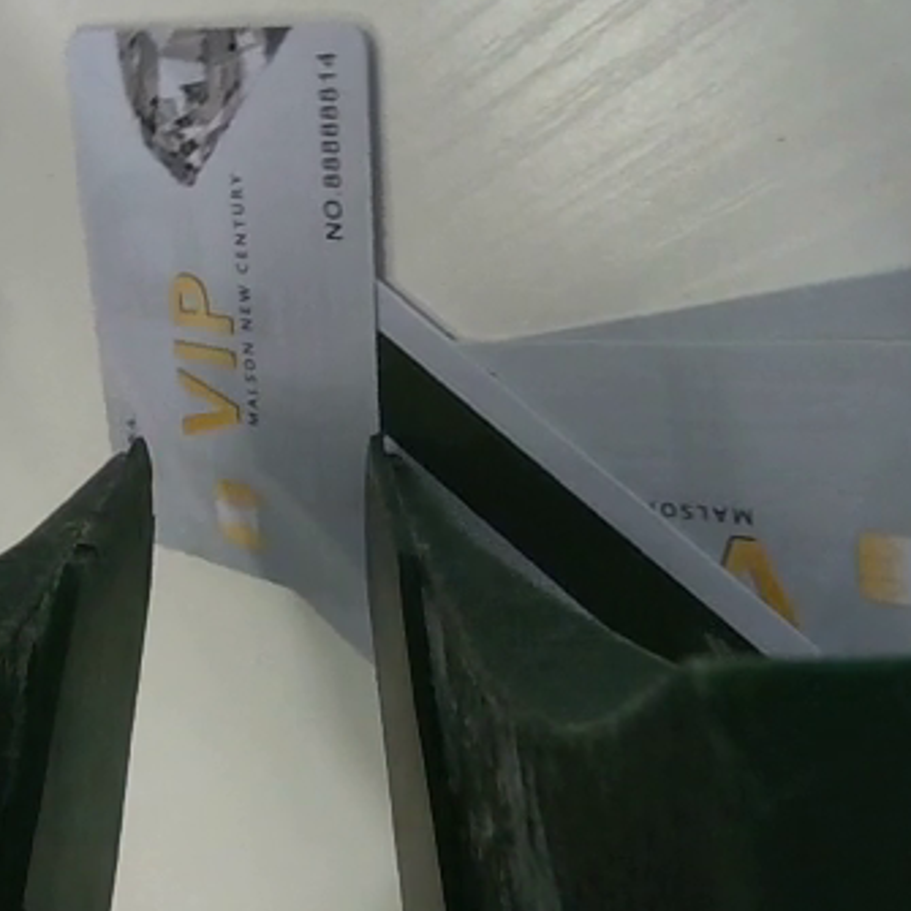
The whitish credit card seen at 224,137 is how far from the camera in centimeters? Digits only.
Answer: 15.3
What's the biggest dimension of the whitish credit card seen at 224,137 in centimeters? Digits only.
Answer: 8.7
